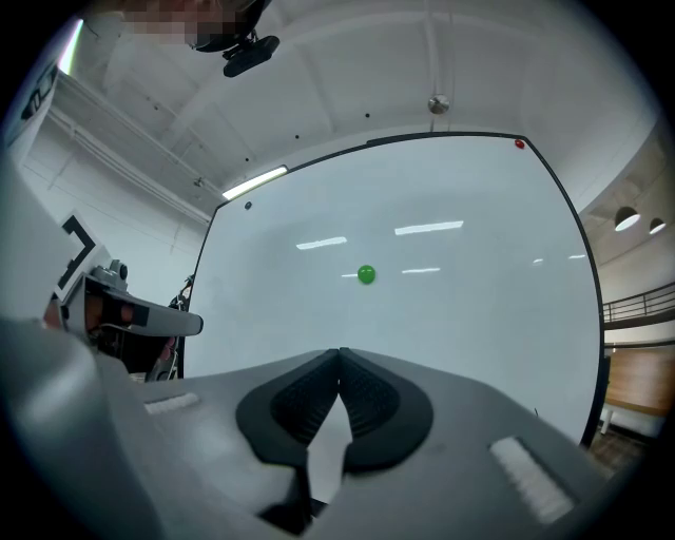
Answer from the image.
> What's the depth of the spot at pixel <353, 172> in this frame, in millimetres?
Estimated at 352mm.
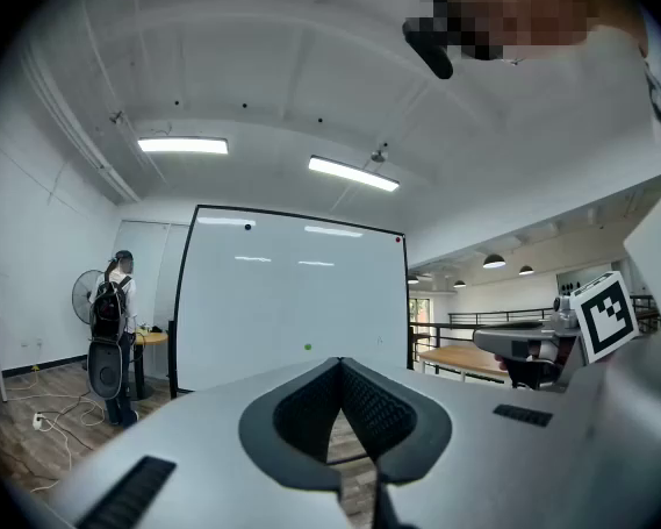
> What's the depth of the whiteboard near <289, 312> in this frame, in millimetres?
Estimated at 766mm.
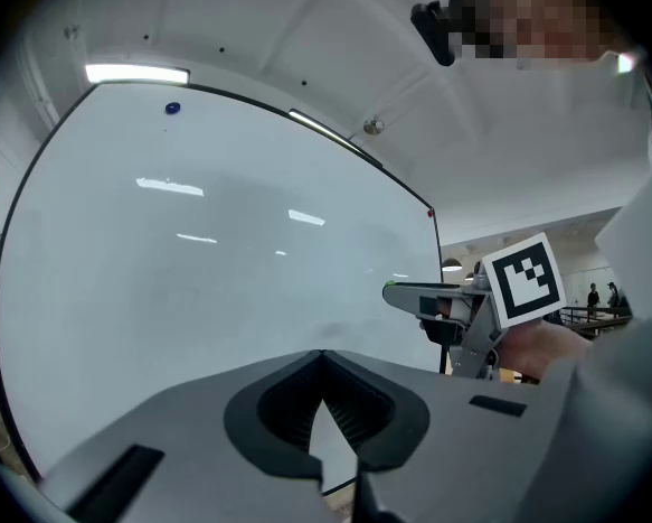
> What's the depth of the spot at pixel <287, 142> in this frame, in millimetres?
Estimated at 307mm.
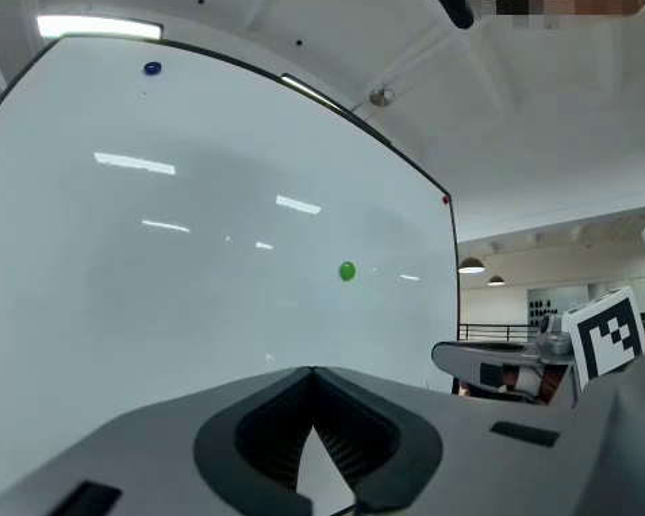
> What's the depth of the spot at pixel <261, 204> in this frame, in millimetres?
Estimated at 276mm.
